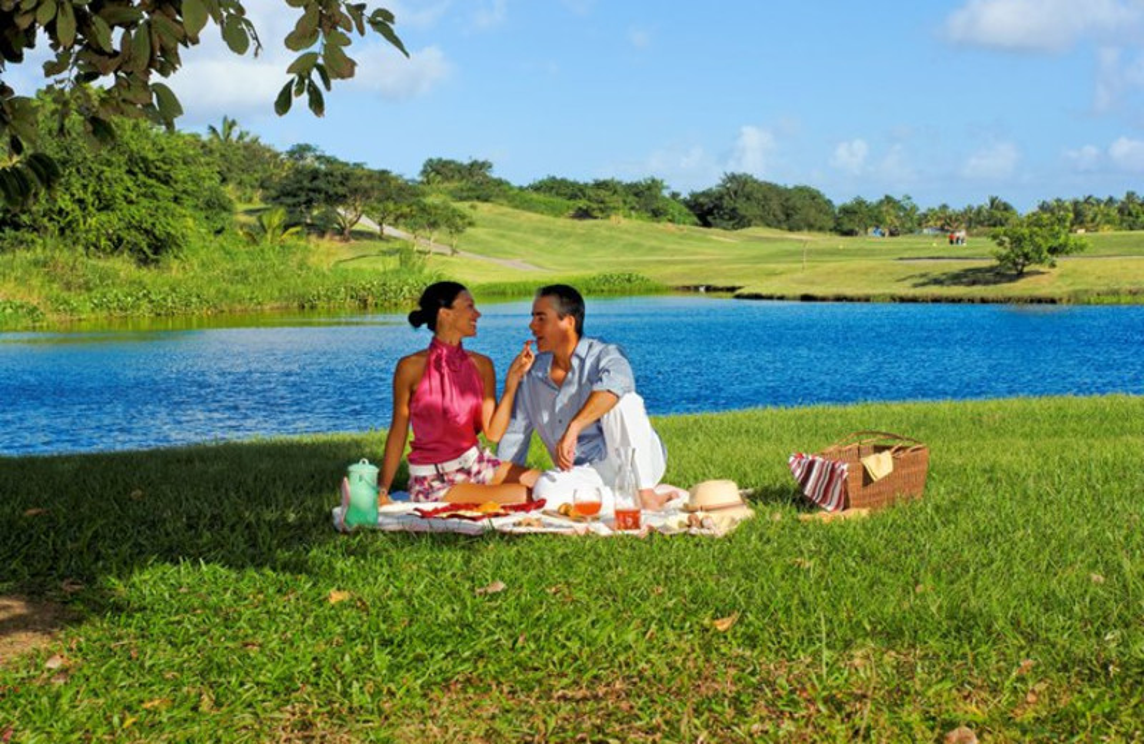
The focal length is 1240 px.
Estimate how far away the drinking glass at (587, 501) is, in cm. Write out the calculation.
Endpoints: (587, 488), (587, 519)
True size ≈ 19.8 cm
Size in the image = 519 − 488 = 31 px
Depth = focal length × true size ÷ size in the image = 1240 × 19.8 ÷ 31 = 792.0 cm
